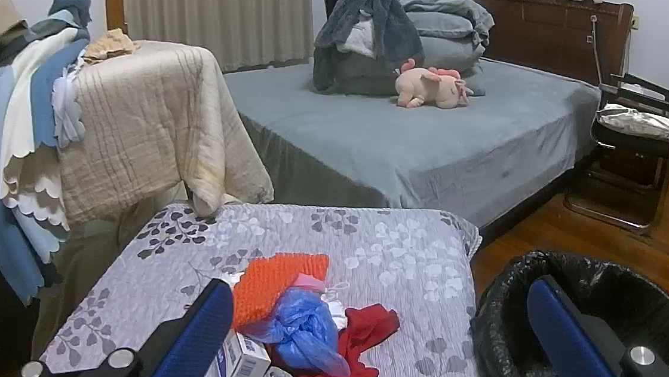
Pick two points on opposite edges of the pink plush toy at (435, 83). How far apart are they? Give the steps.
Actual span: about 28.1 cm
Endpoints: (395, 83), (465, 84)
Span in the image = sqrt((465 - 395)^2 + (84 - 83)^2) = 70 px
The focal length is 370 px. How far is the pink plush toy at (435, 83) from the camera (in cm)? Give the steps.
Distance = focal length * actual span / span in the image = 370 * 28.1 / 70 = 148.5 cm
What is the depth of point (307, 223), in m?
0.62
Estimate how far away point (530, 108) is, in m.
1.46
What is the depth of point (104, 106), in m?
0.51
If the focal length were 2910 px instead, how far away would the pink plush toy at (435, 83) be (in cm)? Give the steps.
Distance = focal length * actual span / span in the image = 2910 * 28.1 / 70 = 1168.2 cm
